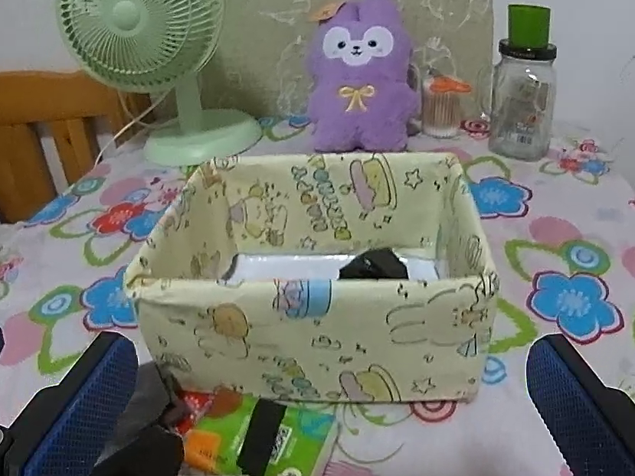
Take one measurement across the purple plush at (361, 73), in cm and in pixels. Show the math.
Actual size ≈ 12.7 cm
Edges: (311, 74), (409, 73)
Apparent size = √((409 − 311)² + (74 − 73)²) = 98 px
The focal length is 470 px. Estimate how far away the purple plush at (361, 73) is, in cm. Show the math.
Distance = focal length × actual size ÷ apparent size = 470 × 12.7 ÷ 98 = 60.9 cm
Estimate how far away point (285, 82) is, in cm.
71.6
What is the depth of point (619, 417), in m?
0.071
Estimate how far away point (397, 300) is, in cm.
22.0
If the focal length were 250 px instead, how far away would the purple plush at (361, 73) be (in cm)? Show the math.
Distance = focal length × actual size ÷ apparent size = 250 × 12.7 ÷ 98 = 32.4 cm
